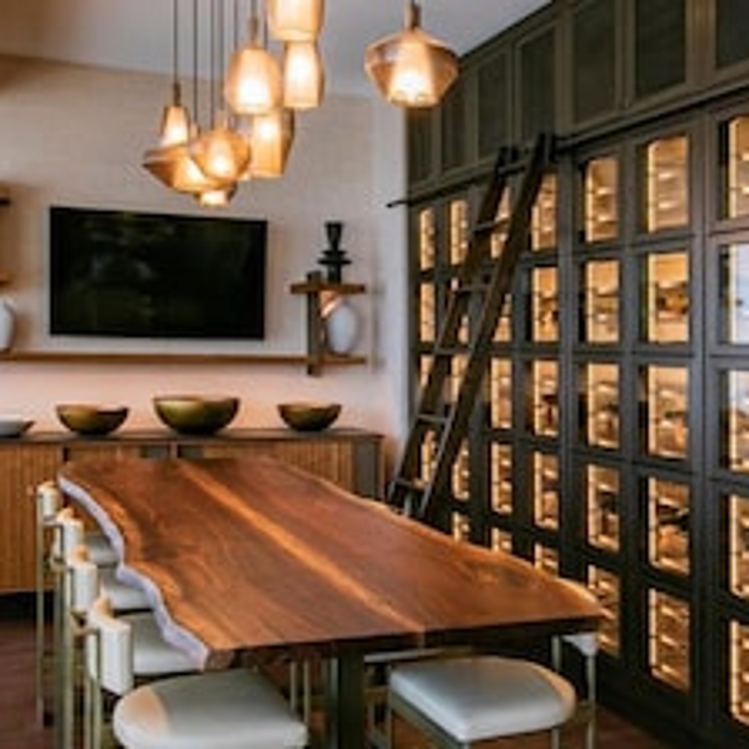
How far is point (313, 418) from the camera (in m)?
6.184
